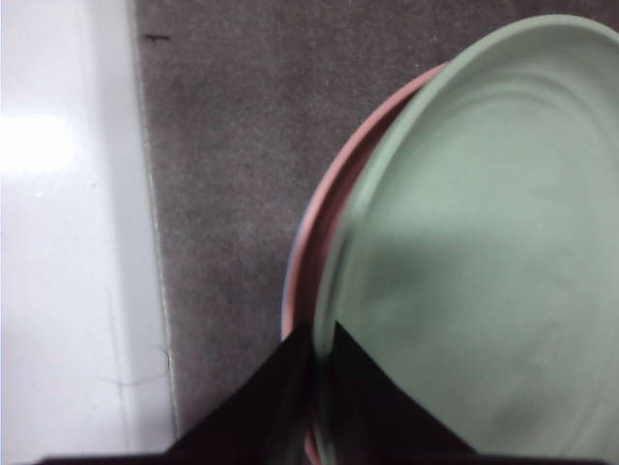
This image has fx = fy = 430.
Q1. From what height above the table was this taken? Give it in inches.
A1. It's 7.0 in up.

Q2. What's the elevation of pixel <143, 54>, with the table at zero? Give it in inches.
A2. It's 0.0 in up.

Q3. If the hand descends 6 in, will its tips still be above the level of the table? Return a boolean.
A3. False.

